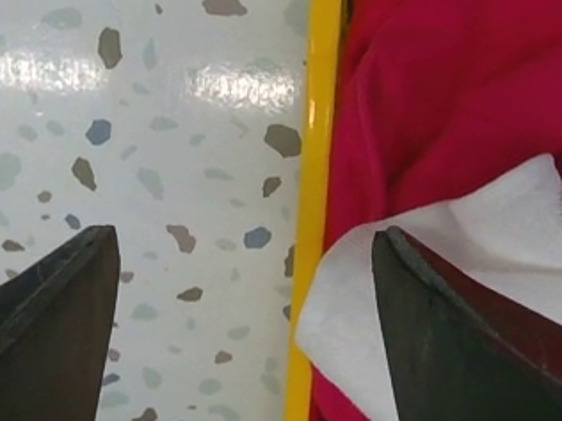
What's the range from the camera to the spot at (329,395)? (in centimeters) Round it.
34 centimeters
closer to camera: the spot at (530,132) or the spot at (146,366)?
The spot at (530,132)
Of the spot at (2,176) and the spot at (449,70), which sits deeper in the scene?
The spot at (2,176)
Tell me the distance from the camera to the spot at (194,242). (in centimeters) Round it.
38 centimeters
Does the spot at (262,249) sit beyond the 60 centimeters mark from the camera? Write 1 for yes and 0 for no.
0
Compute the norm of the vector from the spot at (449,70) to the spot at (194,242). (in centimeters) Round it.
17 centimeters
